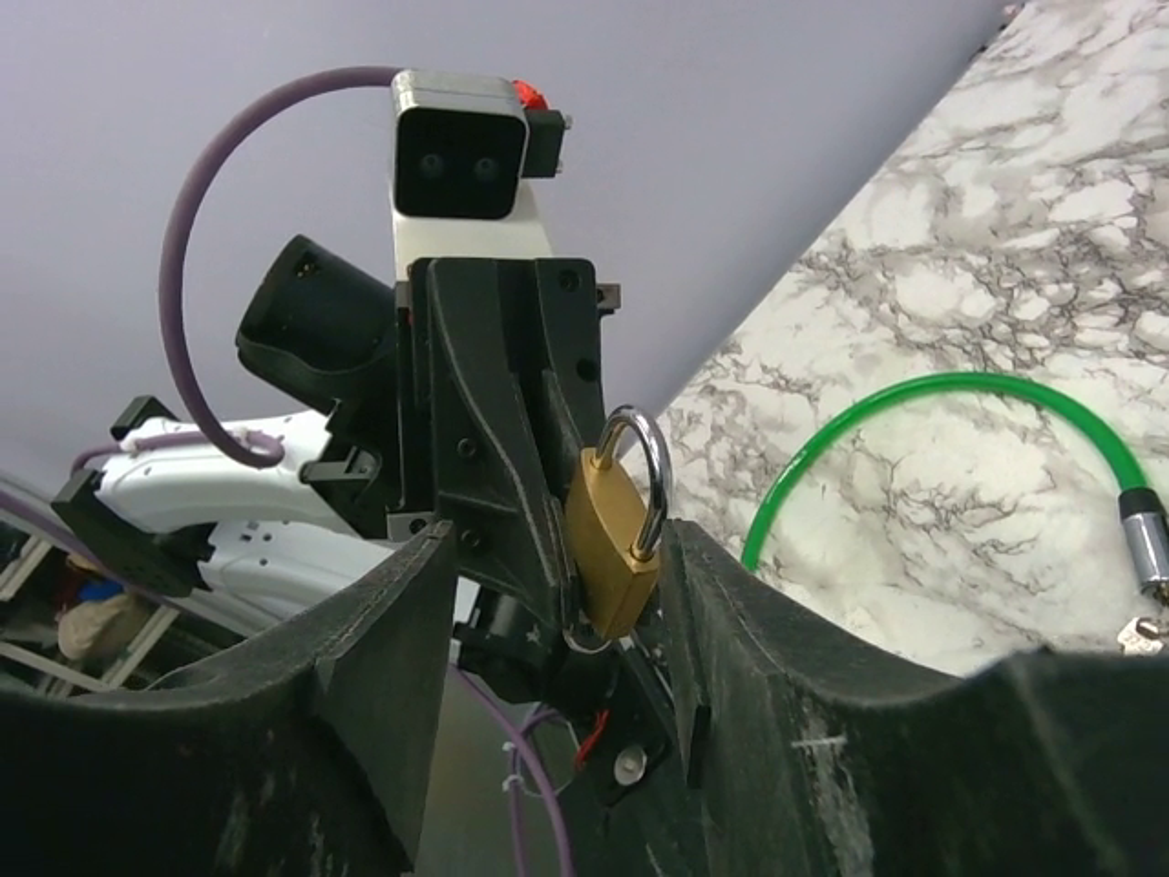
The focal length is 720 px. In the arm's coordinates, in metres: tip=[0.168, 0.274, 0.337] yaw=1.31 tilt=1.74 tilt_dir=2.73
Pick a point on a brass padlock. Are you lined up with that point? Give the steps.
Brass padlock: pixel (614, 534)
Going straight down, the gripper lands at: (617, 578)
Error right in the image ~ 0.004 m
Error up in the image ~ 0.007 m
Image right, in the arm's axes = (cos(yaw), sin(yaw)) = (cos(1.31), sin(1.31)) = (0.258, 0.966)
Image up, in the arm's axes = (-sin(yaw), cos(yaw)) = (-0.966, 0.258)
Move = error right * image right + error up * image up = 0.004 * (0.258, 0.966) + 0.007 * (-0.966, 0.258) = (-0.006, 0.006) m
Goal = tip + move = (0.168, 0.274) + (-0.006, 0.006) = (0.162, 0.280) m
Length of the move = sqrt((-0.006)**2 + 0.006**2) = 0.008 m
Lined up (within 0.02 m)? 0.008 < 0.02, so yes
